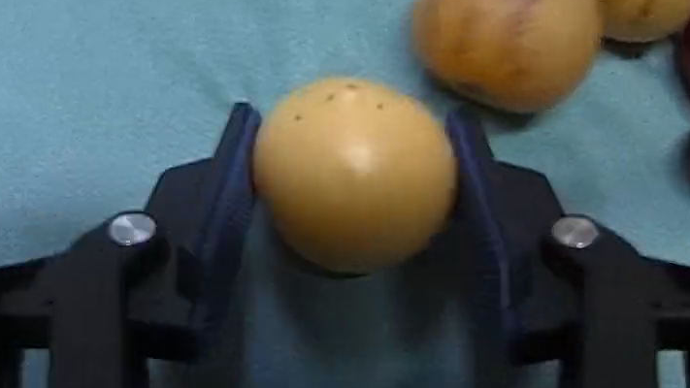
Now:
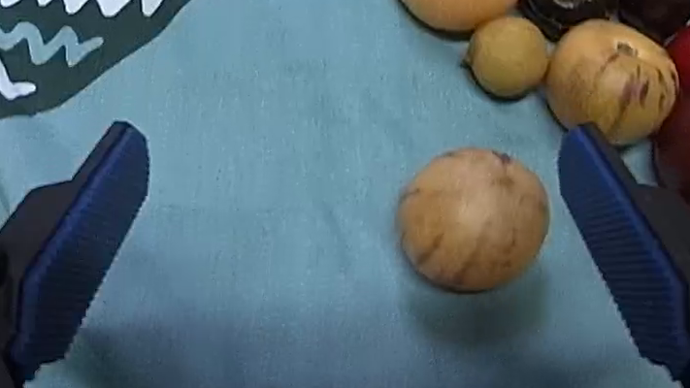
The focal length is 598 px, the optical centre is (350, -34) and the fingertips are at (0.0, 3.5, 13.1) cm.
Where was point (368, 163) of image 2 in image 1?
[323, 63]
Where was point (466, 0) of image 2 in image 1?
out of view
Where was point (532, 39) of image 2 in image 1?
out of view
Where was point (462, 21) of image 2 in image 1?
out of view
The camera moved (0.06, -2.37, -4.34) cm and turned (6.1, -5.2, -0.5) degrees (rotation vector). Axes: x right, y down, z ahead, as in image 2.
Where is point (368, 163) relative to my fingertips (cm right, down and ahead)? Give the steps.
In image 1: (323, 63)
Lens distortion: too large to triangulate
Depth by eye ≈ 17.6 cm
Right of the camera ≈ 0.5 cm
Down from the camera ≈ 6.0 cm
From the fingertips = (right, down, depth) - fingertips = (0.5, 6.0, 17.6) - (0.0, 3.5, 13.1) = (0.5, 2.5, 4.5) cm
Between the fingers? no
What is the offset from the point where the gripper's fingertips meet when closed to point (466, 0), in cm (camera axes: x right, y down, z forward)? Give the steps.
In image 1: out of view, so can't triangulate
Depth by eye ≈ 19.8 cm
Right of the camera = (x - centre x) * depth / focal length = (466 - 350) * 19.8 / 598 = 3.8 cm
Down from the camera = (y - centre y) * depth / focal length = (0 - (-34)) * 19.8 / 598 = 1.1 cm
From the fingertips = (right, down, depth) - fingertips = (3.8, 1.1, 19.8) - (0.0, 3.5, 13.1) = (3.8, -2.4, 6.7) cm
Between the fingers? no
